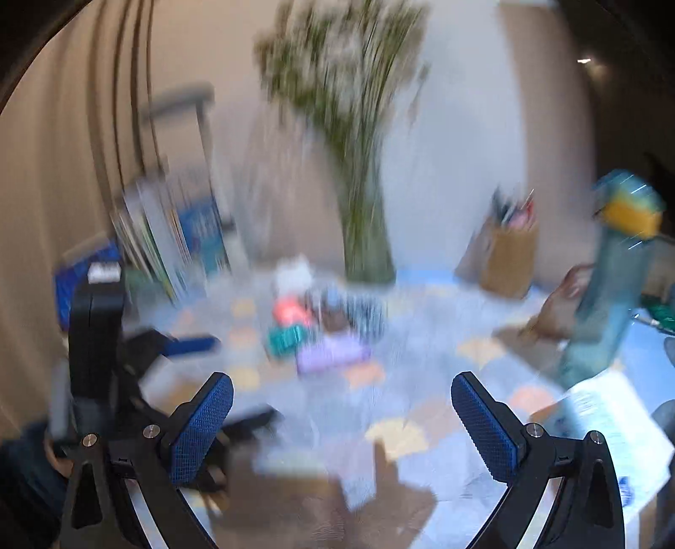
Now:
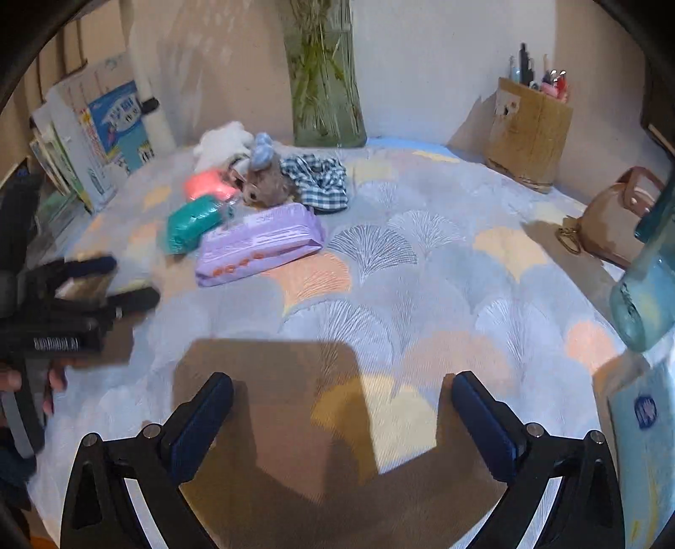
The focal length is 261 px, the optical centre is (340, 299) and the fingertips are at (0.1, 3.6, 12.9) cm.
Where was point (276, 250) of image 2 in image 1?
[345, 359]
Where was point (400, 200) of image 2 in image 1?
[415, 327]
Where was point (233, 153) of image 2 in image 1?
[306, 289]
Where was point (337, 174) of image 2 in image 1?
[377, 311]
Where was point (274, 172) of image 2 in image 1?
[340, 313]
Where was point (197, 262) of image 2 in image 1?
[299, 365]
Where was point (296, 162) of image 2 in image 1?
[352, 304]
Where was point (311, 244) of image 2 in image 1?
[363, 356]
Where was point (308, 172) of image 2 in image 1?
[360, 311]
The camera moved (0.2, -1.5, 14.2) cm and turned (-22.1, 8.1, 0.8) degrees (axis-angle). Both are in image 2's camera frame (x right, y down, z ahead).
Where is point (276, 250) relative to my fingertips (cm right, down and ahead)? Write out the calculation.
Same point in image 1: (345, 359)
Lens distortion: small
Corrected for the turn = (345, 359) rotated by (22.1, -8.1, -0.8) degrees = (308, 257)
Disparity in x = 308 - 276 = 32 px
Pixels from centre = 308 - 340 = -32 px
Depth = (focal length * move right - pixels from centre * move ahead) / disparity = (261 * 0.2 - (-32) * 14.2) / 32 = (52.2 - (-454.4)) / 32 = 506.6 / 32 = 15.8 cm
Right of the camera ≈ -4.0 cm
Down from the camera ≈ -3.1 cm
Offset = (right, down, depth) - fingertips = (-4.0, -3.1, 15.8) - (0.1, 3.6, 12.9) = (-4.1, -6.7, 2.9) cm
If I closed now, would that point be between the fingertips? no
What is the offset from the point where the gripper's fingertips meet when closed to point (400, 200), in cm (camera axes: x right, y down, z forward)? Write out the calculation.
Same point in image 1: (415, 327)
Lens distortion: too large to triangulate
Depth by eye ≈ 19.5 cm
Right of the camera ≈ 4.8 cm
Down from the camera ≈ -7.9 cm
Offset = (right, down, depth) - fingertips = (4.8, -7.9, 19.5) - (0.1, 3.6, 12.9) = (4.7, -11.5, 6.6) cm
If I closed now, would that point be between the fingertips? no
